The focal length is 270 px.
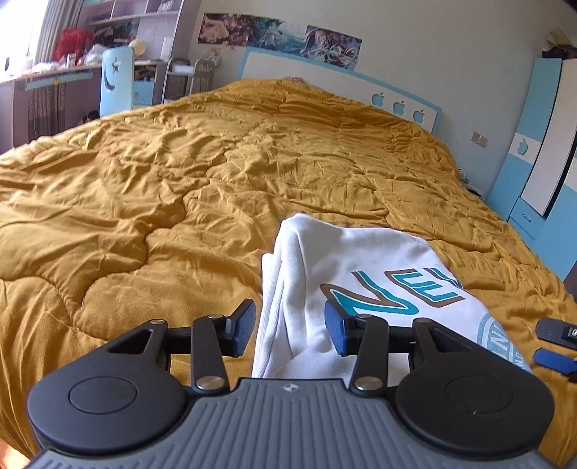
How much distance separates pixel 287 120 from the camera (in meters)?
1.258

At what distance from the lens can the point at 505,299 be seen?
0.329 metres

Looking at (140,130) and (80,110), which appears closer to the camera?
(140,130)

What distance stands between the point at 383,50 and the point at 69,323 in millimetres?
2171

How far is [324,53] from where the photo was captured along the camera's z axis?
159.3 cm

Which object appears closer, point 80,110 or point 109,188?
point 109,188

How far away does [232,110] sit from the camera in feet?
3.714

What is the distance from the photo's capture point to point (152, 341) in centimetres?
7.5

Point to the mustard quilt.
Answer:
[180, 188]

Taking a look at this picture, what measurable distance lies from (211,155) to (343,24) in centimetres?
177.1

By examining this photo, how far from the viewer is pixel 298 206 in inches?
16.93

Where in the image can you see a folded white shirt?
(360,260)

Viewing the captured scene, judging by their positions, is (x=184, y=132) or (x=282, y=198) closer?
(x=282, y=198)

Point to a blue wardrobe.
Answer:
(541, 144)

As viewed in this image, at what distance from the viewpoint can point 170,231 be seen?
0.862 feet

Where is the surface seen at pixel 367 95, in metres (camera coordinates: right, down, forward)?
(0.552, -1.037, 1.672)

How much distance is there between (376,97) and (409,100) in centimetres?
25.3

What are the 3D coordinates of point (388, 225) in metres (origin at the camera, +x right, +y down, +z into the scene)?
(0.176, -0.027, 0.460)

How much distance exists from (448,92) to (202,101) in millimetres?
1783

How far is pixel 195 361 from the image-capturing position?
0.227ft
